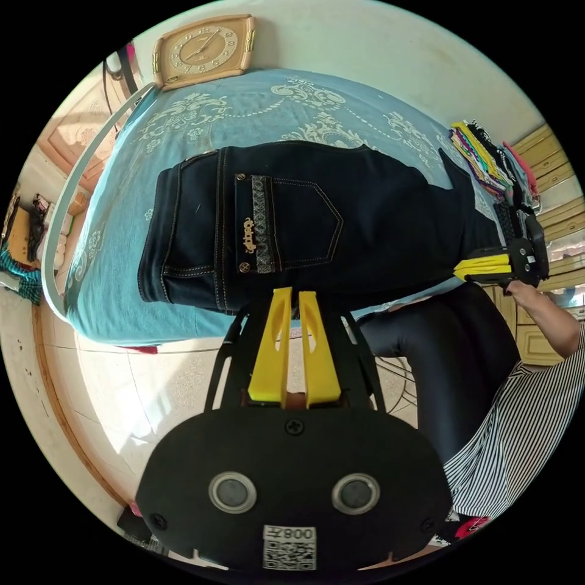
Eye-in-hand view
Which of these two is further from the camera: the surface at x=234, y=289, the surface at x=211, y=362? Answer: the surface at x=211, y=362
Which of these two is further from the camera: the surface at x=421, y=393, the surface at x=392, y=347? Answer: the surface at x=392, y=347
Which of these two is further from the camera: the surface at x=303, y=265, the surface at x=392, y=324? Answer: the surface at x=392, y=324
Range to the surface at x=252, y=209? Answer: 11.7 inches
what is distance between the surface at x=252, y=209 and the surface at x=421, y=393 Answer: 26.5 inches
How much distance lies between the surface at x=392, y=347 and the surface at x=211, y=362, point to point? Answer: 41.6 inches
